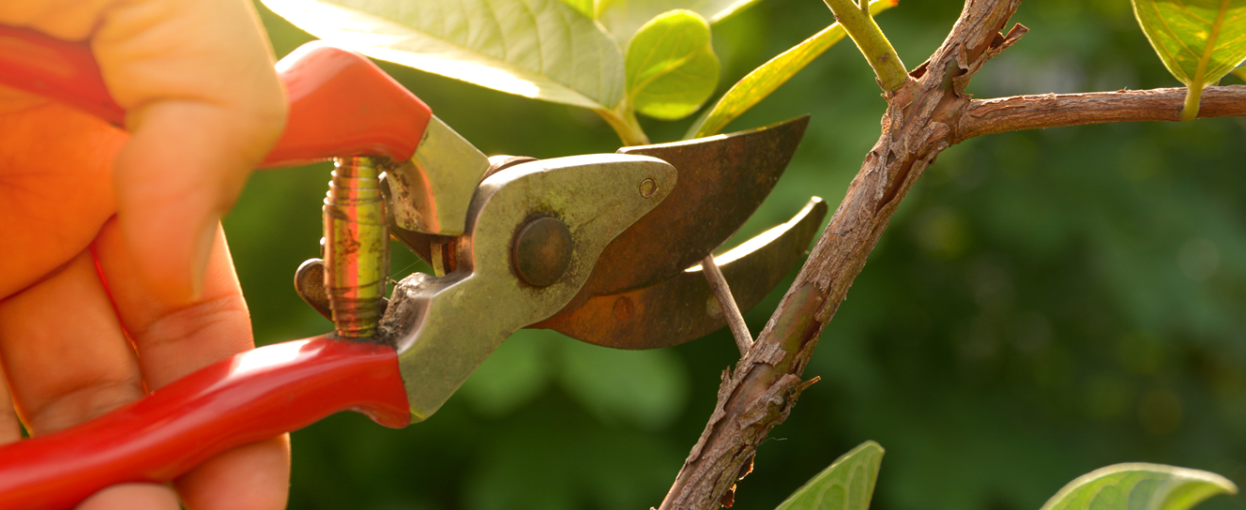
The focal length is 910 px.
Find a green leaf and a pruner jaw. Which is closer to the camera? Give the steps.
Green leaf: pixel (670, 65), depth ≈ 20.2 cm
Pruner jaw: pixel (516, 262), depth ≈ 16.6 cm
Comparison: 16.6 < 20.2
Closer: pruner jaw
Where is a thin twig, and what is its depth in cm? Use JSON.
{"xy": [728, 304], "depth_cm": 19.0}
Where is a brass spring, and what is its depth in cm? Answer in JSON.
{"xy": [355, 247], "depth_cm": 15.5}
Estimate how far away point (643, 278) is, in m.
0.188
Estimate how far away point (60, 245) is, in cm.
18.5
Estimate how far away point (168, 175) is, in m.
0.117
